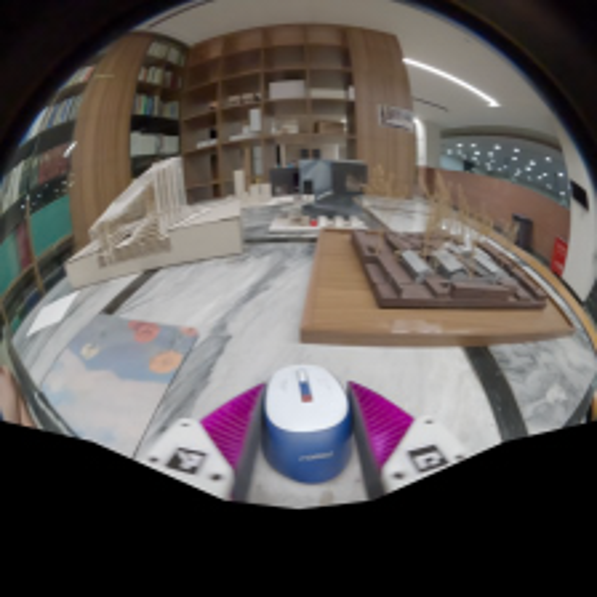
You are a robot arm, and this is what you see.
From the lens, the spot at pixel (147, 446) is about 13.7 centimeters away.
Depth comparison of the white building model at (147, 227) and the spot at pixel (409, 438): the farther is the white building model at (147, 227).
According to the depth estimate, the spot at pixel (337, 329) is 24.9 centimeters from the camera.
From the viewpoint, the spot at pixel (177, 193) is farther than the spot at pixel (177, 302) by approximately 12.4 centimeters.
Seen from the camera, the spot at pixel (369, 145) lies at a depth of 212.3 centimeters.
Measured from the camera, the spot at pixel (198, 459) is 6.8 centimeters away.
